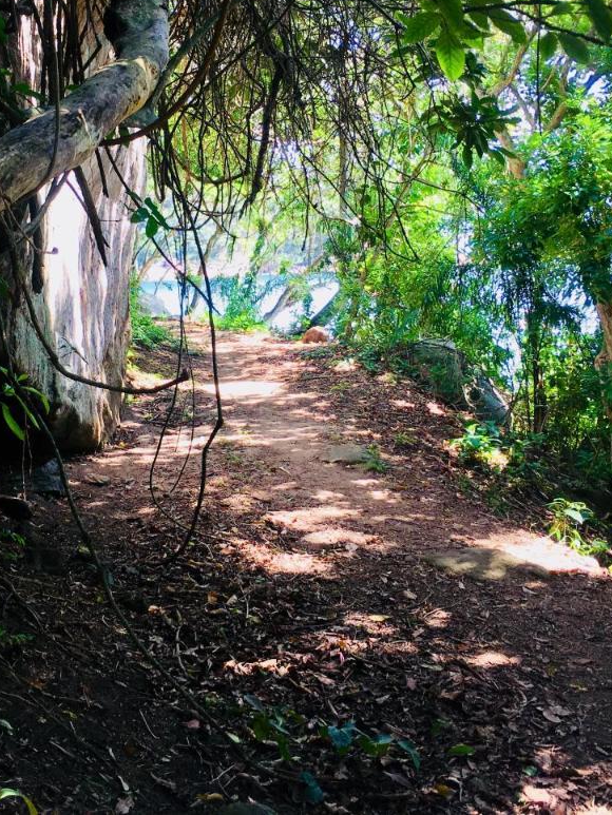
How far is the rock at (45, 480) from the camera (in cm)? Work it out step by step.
Opposite edges: (51, 459), (51, 496)
Actual size ≈ 22.2 cm
Apparent size = 496 − 459 = 37 px
Focal length ≈ 790 px
Depth = focal length × actual size ÷ apparent size = 790 × 22.2 ÷ 37 = 474.0 cm
